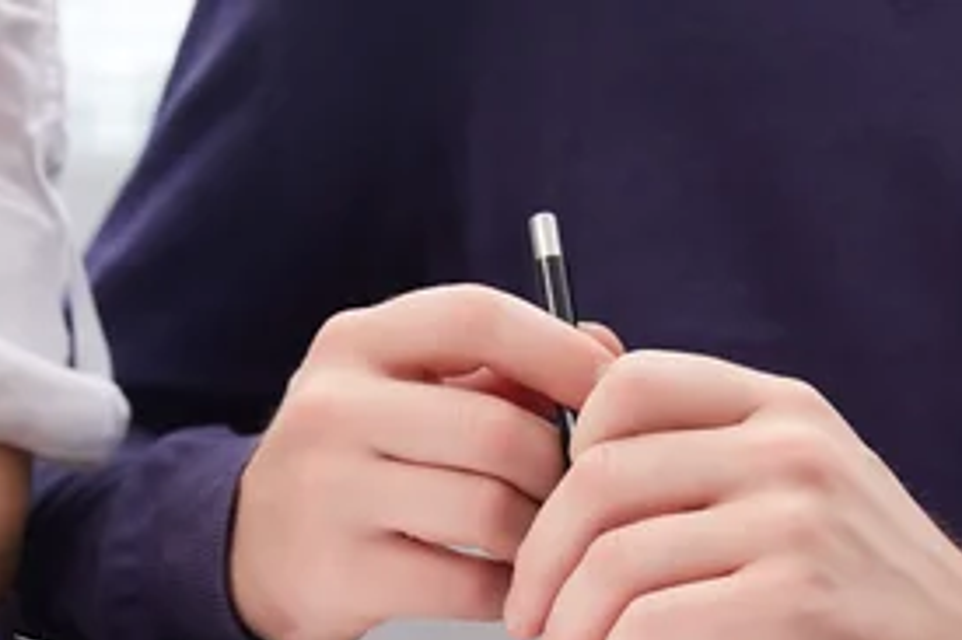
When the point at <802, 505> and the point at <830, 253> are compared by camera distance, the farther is the point at <830, 253>.
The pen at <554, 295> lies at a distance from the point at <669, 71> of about 22.4 centimeters.
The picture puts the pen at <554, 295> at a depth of 96.6 centimeters.
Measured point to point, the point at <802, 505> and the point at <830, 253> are 28.2 centimeters apart.
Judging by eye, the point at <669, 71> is 116.7 centimeters from the camera.
